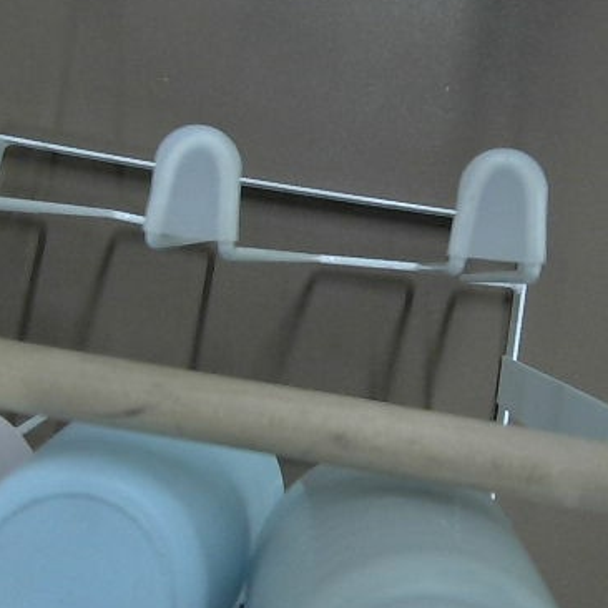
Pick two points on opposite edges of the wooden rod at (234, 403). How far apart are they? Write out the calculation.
Physical size ~ 1.2 cm
Edge pixels: (228, 443), (239, 381)
Size in pixels = sqrt((239 - 228)**2 + (443 - 381)**2) = 63 px
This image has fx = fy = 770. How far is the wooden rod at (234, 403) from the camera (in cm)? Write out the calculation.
Depth = focal length * physical size / size in pixels = 770 * 1.2 / 63 = 14.7 cm
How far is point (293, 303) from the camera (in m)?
0.322
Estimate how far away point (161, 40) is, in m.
0.331
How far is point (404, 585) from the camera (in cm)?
13.3
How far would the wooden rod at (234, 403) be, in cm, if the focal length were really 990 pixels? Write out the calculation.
Depth = focal length * physical size / size in pixels = 990 * 1.2 / 63 = 18.9 cm
